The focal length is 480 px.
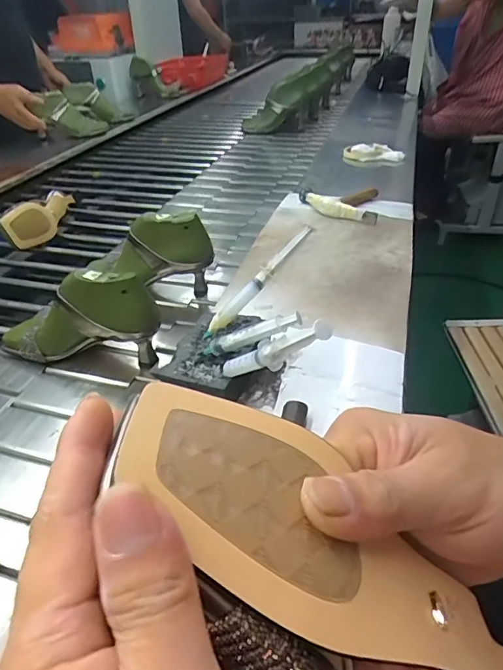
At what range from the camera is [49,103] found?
56.62 inches

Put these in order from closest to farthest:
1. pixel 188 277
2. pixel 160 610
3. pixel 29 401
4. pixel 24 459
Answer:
pixel 160 610 → pixel 24 459 → pixel 29 401 → pixel 188 277

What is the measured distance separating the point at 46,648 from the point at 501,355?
39.95 inches

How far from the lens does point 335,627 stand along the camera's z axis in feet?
0.495

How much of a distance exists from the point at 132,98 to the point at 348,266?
1784 mm

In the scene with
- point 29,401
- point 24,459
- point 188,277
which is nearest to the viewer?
point 24,459

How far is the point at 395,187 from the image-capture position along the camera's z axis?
122.9 cm

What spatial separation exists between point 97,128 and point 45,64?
475 mm

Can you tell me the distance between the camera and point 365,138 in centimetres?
168.2

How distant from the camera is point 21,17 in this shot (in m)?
1.601

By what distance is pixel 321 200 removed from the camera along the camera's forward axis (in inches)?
35.26

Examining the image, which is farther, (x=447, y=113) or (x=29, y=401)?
(x=447, y=113)

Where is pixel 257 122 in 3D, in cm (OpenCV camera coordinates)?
(2.2, -74.8, 168.5)

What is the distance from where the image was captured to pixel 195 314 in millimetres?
757

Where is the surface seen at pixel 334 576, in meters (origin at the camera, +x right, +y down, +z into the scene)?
(0.029, 0.083, 0.165)

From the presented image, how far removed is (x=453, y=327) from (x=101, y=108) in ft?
4.442

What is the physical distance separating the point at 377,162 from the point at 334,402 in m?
0.894

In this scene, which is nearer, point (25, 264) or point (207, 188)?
point (25, 264)

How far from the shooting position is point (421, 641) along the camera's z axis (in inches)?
6.59

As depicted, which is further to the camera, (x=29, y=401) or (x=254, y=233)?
(x=254, y=233)

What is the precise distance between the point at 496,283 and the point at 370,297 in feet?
5.597

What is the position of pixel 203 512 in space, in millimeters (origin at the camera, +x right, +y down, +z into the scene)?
(-16, 57, 155)

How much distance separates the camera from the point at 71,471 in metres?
0.148
